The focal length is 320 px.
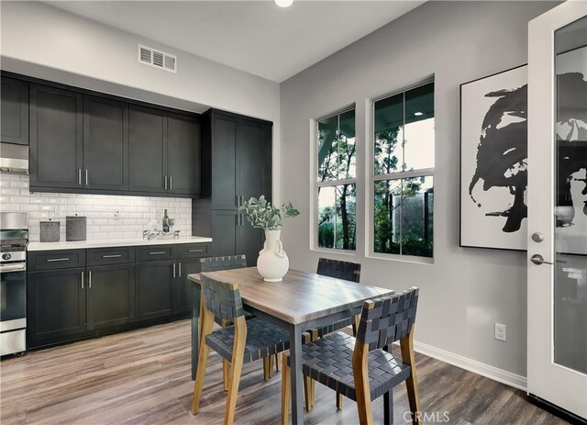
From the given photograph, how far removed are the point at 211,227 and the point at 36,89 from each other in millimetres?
2269

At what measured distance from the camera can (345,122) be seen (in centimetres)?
386

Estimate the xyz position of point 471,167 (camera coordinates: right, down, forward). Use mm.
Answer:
(1435, -361, 2555)

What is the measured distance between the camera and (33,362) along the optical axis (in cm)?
274

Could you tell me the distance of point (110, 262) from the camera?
11.0 feet

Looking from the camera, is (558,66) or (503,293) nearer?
(558,66)

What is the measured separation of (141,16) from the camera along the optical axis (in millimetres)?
3125

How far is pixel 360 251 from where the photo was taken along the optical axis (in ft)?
11.5

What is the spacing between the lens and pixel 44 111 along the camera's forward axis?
3209 mm

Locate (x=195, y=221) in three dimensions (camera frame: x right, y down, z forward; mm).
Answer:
(-1372, 129, 4461)

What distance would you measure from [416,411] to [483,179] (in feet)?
5.73

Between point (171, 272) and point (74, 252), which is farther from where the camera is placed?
point (171, 272)

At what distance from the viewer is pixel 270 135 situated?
4715 millimetres

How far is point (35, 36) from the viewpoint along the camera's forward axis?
290 cm

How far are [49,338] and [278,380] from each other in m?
2.28

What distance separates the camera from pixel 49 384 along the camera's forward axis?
2355 mm

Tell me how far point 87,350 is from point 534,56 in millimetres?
4305

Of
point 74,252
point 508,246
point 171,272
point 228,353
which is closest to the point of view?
point 228,353

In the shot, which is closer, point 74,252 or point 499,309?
point 499,309

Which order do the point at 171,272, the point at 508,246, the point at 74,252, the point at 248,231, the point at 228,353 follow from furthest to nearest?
the point at 248,231 → the point at 171,272 → the point at 74,252 → the point at 508,246 → the point at 228,353

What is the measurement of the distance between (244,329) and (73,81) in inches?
126

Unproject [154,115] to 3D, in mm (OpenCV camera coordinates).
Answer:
(-1720, -1204, 3932)

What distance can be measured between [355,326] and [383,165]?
185 cm
